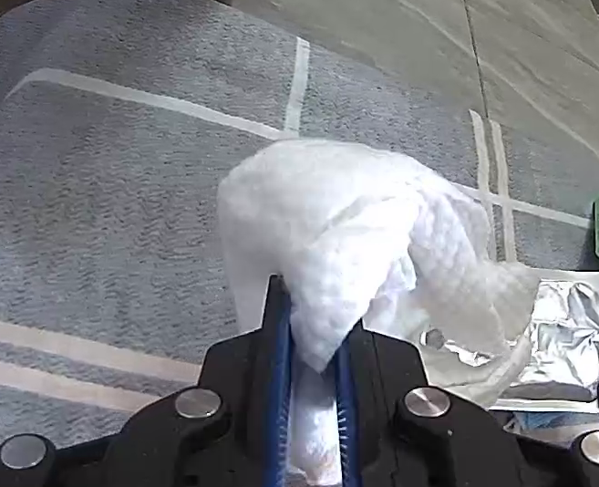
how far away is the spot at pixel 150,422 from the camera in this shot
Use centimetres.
about 7.6 centimeters
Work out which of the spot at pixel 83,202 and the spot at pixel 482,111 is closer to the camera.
the spot at pixel 83,202
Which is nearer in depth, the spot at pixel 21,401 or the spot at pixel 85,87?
the spot at pixel 21,401
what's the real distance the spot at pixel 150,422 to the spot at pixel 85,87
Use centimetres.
about 19.3 centimeters
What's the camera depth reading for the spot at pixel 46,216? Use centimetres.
about 19.7 centimeters
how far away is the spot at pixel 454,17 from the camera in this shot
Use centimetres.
about 82.5 centimeters
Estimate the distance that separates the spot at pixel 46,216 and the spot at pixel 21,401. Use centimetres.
about 7.1 centimeters
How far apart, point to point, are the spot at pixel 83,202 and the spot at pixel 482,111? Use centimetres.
about 64.7 centimeters
